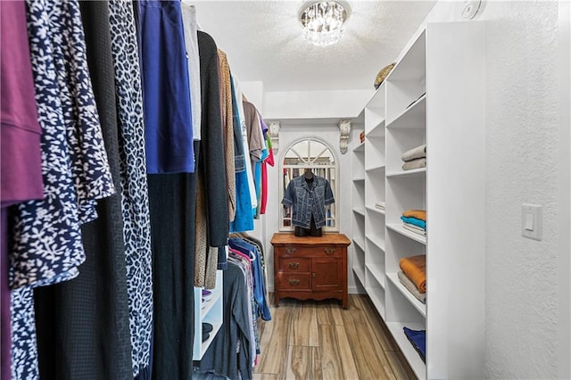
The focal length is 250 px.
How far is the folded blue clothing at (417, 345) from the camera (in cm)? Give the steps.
Edges: (403, 327), (425, 359)
True size ≈ 22.6 cm
Size in pixels = √((425 - 403)² + (359 - 327)²) = 39 px
Distance = focal length · true size / size in pixels = 250 · 22.6 / 39 = 144.9 cm
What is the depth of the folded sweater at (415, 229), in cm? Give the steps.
Edges: (402, 226), (426, 232)
True size ≈ 14.3 cm
Size in pixels = √((426 - 402)² + (232 - 226)²) = 25 px
Distance = focal length · true size / size in pixels = 250 · 14.3 / 25 = 143.0 cm
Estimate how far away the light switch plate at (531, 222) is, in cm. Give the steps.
Edges: (532, 204), (531, 239)
True size ≈ 12.8 cm
Size in pixels = √((532 - 531)² + (239 - 204)²) = 35 px
Distance = focal length · true size / size in pixels = 250 · 12.8 / 35 = 91.4 cm
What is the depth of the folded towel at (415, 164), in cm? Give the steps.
Edges: (402, 166), (426, 162)
True size ≈ 14.3 cm
Size in pixels = √((426 - 402)² + (166 - 162)²) = 24 px
Distance = focal length · true size / size in pixels = 250 · 14.3 / 24 = 149.0 cm
